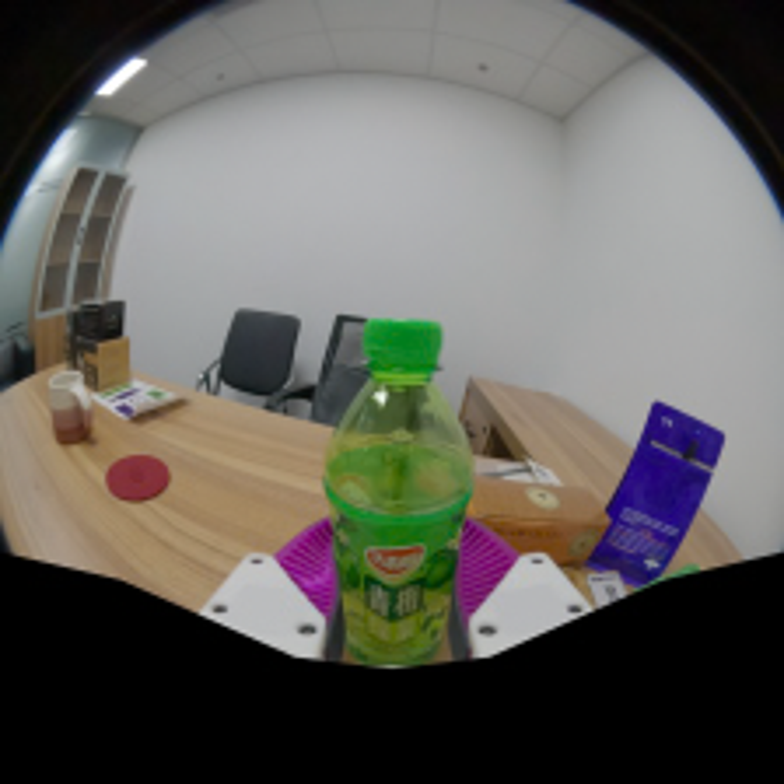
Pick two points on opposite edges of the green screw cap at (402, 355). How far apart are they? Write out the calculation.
Physical span ≈ 1.7 cm
Edges: (402, 320), (402, 376)
Span in pixels = 376 - 320 = 56 px
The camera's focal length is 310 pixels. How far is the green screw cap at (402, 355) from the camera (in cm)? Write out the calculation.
Depth = focal length · physical span / span in pixels = 310 · 1.7 / 56 = 9.4 cm
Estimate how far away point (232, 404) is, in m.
0.493
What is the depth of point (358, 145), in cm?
121.7
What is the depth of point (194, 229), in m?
1.362
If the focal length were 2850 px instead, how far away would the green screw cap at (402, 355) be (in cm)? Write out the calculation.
Depth = focal length · physical span / span in pixels = 2850 · 1.7 / 56 = 86.5 cm
